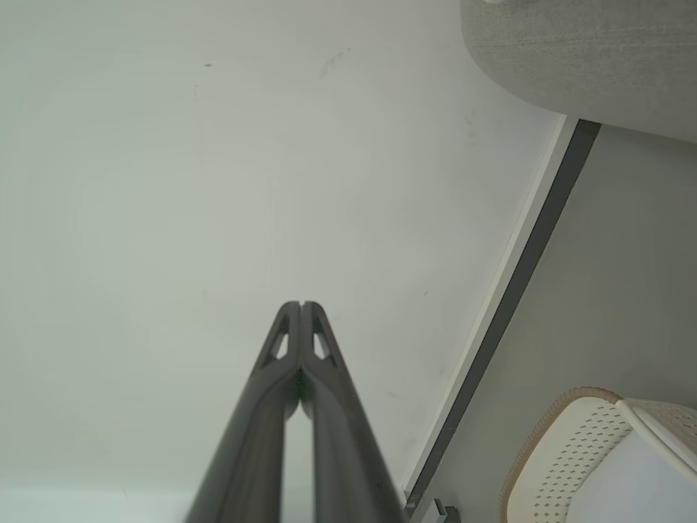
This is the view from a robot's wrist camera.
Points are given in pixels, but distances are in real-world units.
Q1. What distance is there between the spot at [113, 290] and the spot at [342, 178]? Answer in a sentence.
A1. The estimated distance from the spot at [342, 178] to the spot at [113, 290] is 17.3 inches.

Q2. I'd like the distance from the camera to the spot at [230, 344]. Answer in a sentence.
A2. Seen from the camera, the spot at [230, 344] lies at a depth of 26.3 inches.

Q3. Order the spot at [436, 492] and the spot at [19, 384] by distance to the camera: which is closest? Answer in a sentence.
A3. Of the spot at [436, 492] and the spot at [19, 384], the lower depth value goes to the spot at [19, 384].

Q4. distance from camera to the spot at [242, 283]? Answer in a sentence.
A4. Relative to the camera, the spot at [242, 283] sits at a depth of 24.7 inches.

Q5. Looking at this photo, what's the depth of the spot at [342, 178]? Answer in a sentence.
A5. The spot at [342, 178] has a depth from the camera of 23.3 inches.

